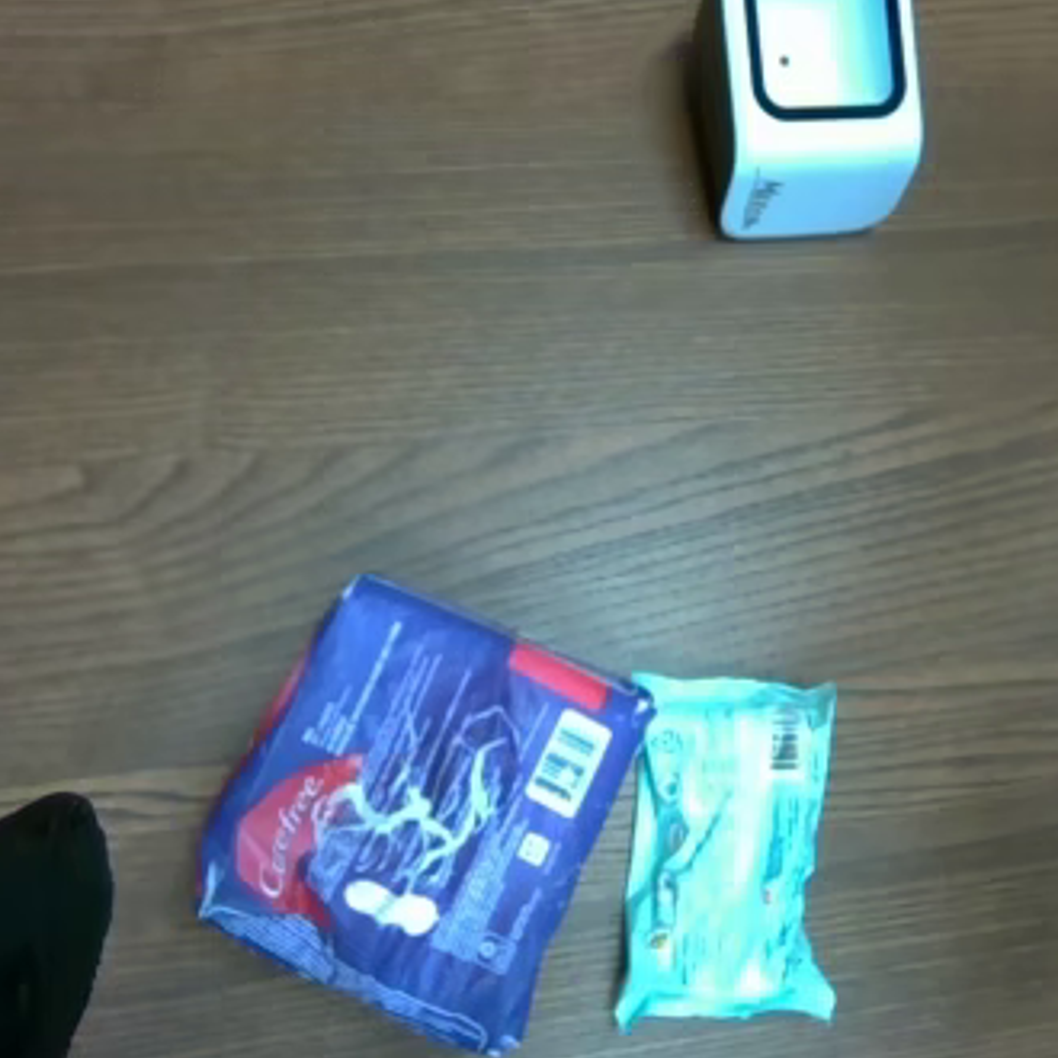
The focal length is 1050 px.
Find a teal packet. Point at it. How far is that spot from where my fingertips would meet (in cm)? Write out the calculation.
Where the fingertips would meet: at (627, 855), depth: about 9.5 cm
Teal packet: at (735, 761), depth: about 40.0 cm
Forward = object depth - fingertip depth = 40.0 - 9.5 = 30.5 cm
Right of the fingertips: about 3.9 cm
Down from the fingertips: about 7.2 cm
Distance = sqrt(forward^2 + right^2 + down^2) = sqrt(30.5^2 + 3.9^2 + 7.2^2) = 31.6 cm
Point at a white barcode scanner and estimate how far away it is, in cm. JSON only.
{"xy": [806, 24], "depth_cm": 44.9}
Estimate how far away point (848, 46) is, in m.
0.454
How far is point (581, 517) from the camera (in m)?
0.446
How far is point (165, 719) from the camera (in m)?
0.393
